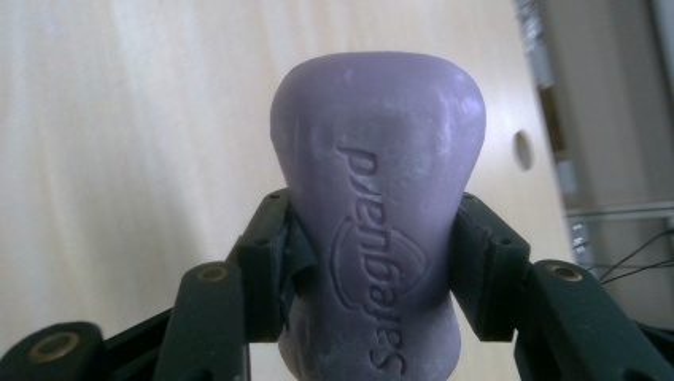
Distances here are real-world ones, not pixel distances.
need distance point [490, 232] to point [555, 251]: ~46.3 centimeters
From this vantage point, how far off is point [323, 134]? ~6.5 centimeters
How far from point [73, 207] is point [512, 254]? ~15.8 centimeters
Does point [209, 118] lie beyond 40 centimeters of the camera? nope
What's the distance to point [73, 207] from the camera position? ~13.9 centimeters
